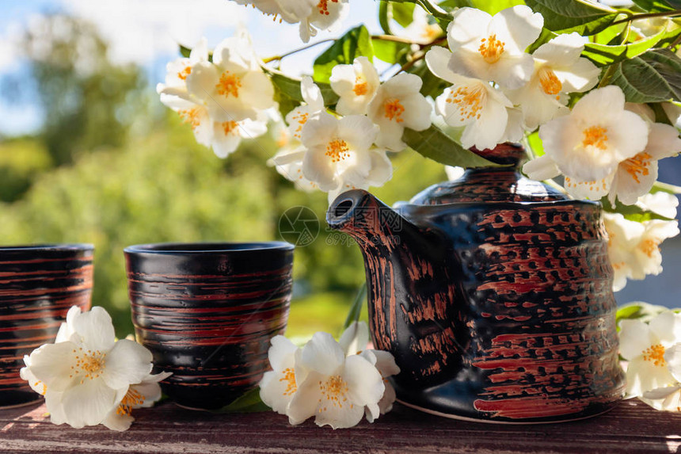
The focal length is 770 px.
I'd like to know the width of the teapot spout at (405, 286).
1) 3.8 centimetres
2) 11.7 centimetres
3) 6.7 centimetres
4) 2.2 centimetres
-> 1
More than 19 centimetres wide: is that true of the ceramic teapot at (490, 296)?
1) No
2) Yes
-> 1
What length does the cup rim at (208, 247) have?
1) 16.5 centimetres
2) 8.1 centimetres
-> 2
